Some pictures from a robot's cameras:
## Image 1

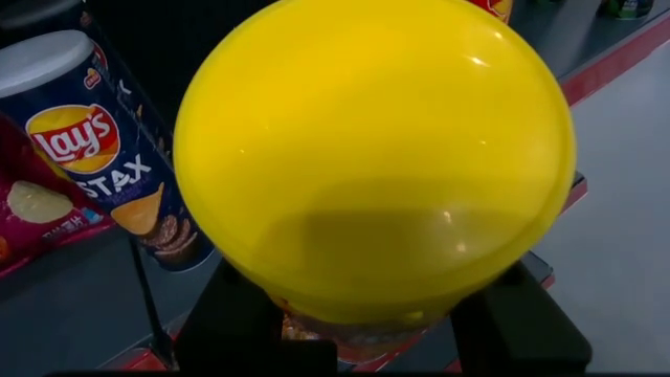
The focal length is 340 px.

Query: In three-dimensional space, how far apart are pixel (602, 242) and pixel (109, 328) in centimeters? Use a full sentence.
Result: The distance from pixel (602, 242) to pixel (109, 328) is 149.7 cm.
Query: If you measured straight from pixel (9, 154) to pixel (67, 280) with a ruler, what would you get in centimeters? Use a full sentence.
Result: distance from pixel (9, 154) to pixel (67, 280) is roughly 13.9 cm
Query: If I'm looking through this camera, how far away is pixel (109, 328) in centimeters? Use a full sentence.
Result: The depth of pixel (109, 328) is 30.3 cm.
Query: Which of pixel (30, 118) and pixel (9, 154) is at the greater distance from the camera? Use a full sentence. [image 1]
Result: Of pixel (30, 118) and pixel (9, 154), the one sitting further away is pixel (9, 154).
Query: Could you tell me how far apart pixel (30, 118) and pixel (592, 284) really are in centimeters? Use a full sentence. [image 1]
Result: From pixel (30, 118) to pixel (592, 284) it is 149.4 cm.
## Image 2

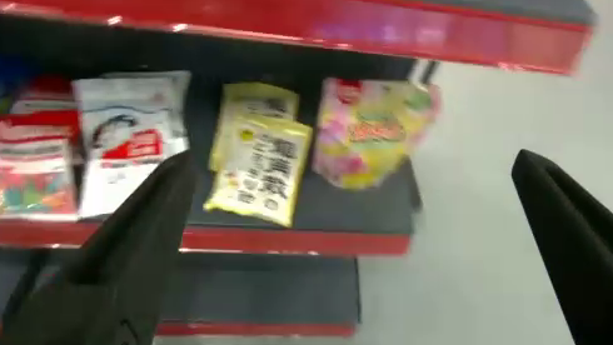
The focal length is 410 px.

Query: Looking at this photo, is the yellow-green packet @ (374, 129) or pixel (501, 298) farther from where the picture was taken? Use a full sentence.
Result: Given the yellow-green packet @ (374, 129) and pixel (501, 298), the farther one from the lens is pixel (501, 298).
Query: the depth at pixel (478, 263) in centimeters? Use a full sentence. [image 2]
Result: The depth of pixel (478, 263) is 123.2 cm.
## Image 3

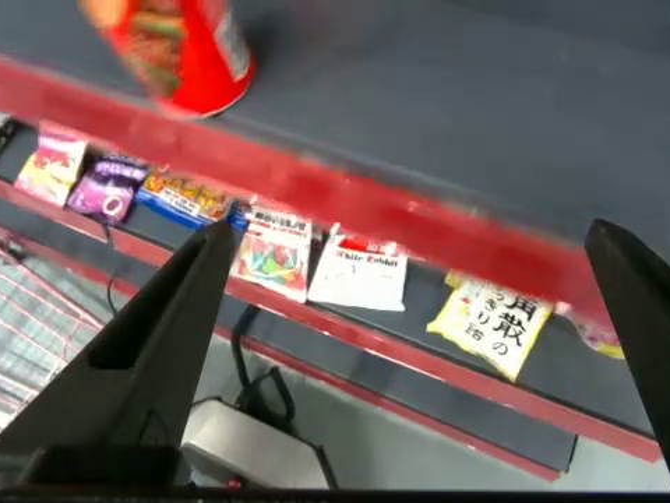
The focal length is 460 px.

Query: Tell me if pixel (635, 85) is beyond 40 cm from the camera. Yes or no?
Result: No
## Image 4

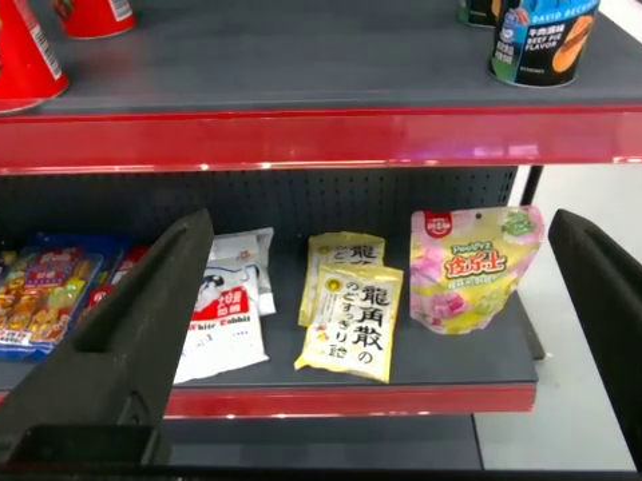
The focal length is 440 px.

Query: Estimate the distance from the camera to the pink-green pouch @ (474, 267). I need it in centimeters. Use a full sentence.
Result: The pink-green pouch @ (474, 267) has a depth from the camera of 57.3 cm.
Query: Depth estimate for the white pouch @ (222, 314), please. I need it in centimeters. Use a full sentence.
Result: The camera sees the white pouch @ (222, 314) at a depth of 65.9 cm.
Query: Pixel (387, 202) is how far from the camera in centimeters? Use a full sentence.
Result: Along the camera's viewing axis, pixel (387, 202) is 75.6 cm out.
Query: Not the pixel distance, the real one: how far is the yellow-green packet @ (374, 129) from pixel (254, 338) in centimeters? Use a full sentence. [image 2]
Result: A straight line from the yellow-green packet @ (374, 129) to pixel (254, 338) would be 67.5 cm long.
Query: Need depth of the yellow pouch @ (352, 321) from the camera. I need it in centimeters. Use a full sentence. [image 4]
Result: The camera is separated from the yellow pouch @ (352, 321) by 64.9 cm.
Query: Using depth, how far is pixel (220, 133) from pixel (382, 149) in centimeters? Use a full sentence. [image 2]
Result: Between pixel (220, 133) and pixel (382, 149), the distance is 27.4 cm.
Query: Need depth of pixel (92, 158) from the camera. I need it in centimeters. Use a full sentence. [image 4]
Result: Pixel (92, 158) is at a depth of 32.4 cm.
